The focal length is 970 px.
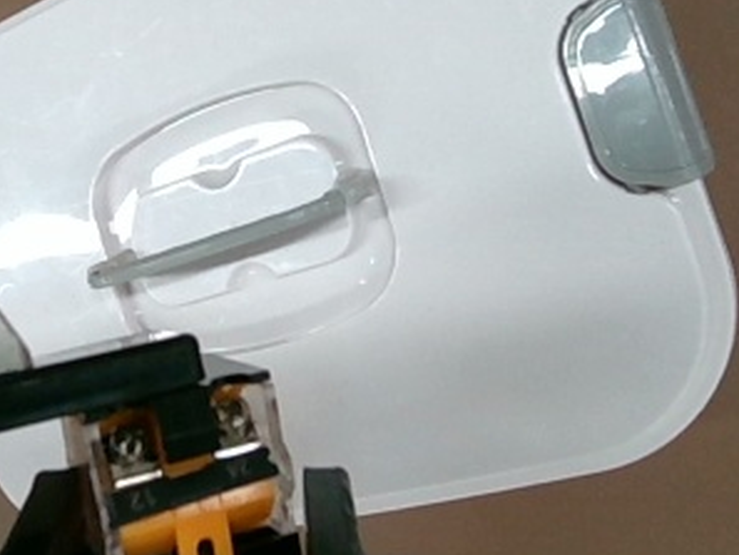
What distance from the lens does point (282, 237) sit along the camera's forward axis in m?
0.370

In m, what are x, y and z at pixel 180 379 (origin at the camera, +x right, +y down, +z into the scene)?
(-0.028, 0.015, 0.141)

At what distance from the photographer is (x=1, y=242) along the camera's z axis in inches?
16.48

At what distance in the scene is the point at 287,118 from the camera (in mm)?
361

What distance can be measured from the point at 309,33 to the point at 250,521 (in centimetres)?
24.1

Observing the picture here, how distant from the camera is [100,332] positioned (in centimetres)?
40.9

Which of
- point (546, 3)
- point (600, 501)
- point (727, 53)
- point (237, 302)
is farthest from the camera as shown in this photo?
point (600, 501)

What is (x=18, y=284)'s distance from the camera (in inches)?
16.51

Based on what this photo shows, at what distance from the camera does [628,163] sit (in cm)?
31.9

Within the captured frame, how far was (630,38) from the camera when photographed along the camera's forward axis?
1.027ft

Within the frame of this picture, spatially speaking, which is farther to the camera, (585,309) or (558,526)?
(558,526)

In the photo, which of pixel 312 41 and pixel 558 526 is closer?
pixel 312 41

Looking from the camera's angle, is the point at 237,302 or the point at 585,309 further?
the point at 237,302

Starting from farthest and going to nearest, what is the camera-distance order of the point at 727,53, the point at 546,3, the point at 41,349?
1. the point at 727,53
2. the point at 41,349
3. the point at 546,3

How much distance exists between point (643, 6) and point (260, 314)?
17.9 centimetres

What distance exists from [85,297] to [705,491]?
303 mm

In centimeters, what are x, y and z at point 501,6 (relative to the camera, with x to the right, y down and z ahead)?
(4.4, -9.2, 32.6)

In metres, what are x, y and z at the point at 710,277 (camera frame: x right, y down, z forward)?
(0.107, -0.001, 0.323)

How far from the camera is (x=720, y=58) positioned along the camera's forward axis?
17.73 inches

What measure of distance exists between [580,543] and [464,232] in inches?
9.16

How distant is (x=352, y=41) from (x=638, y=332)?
140mm

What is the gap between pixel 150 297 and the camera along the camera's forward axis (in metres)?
0.398

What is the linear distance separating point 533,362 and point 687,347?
50mm
